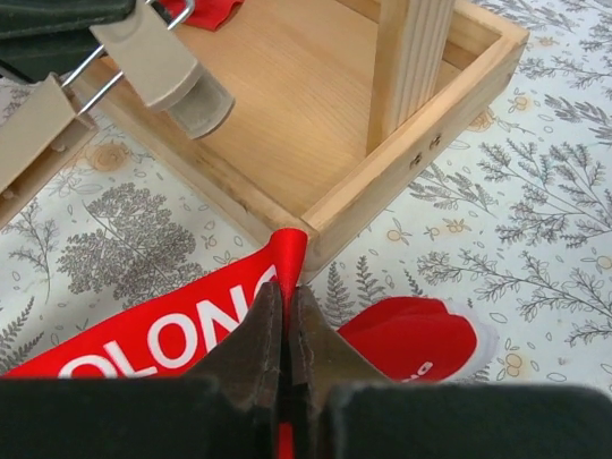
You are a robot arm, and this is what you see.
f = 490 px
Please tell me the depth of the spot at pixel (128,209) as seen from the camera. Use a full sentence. The camera's distance to the spot at pixel (128,209) comes out to 354 mm.
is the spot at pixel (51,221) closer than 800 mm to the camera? Yep.
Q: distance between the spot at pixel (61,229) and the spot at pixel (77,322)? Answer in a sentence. The 3D distance between the spot at pixel (61,229) and the spot at pixel (77,322) comes to 75 mm.
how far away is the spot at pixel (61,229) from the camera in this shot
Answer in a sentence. The camera is separated from the spot at pixel (61,229) by 348 mm.
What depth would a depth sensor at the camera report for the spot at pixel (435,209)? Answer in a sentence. The camera is separated from the spot at pixel (435,209) by 345 mm.
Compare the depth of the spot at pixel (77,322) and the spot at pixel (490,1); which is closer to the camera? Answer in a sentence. Weighing the spot at pixel (77,322) against the spot at pixel (490,1) for camera distance, the nearer is the spot at pixel (77,322).
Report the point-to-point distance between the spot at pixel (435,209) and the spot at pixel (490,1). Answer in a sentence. The real-world distance between the spot at pixel (435,209) and the spot at pixel (490,1) is approximately 228 mm.
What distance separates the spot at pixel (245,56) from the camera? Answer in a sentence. The spot at pixel (245,56) has a depth from the camera of 418 mm.
